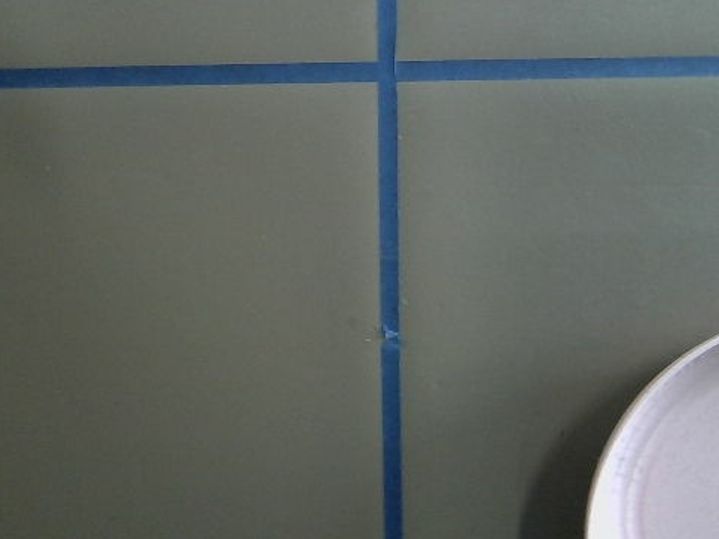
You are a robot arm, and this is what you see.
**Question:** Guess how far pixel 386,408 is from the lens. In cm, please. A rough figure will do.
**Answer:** Somewhere near 36 cm.

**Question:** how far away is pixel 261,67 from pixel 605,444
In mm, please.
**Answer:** Close to 262 mm.

